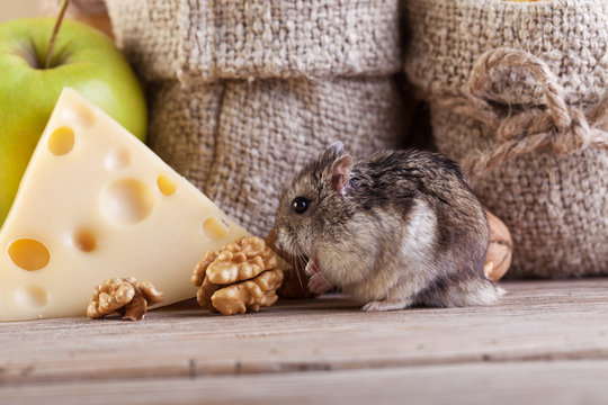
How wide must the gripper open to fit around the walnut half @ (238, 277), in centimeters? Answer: 3 centimeters
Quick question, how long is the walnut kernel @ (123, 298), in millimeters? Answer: 25 millimeters
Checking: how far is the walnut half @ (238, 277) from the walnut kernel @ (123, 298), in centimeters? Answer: 4 centimeters
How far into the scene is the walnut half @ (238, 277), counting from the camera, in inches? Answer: 13 inches
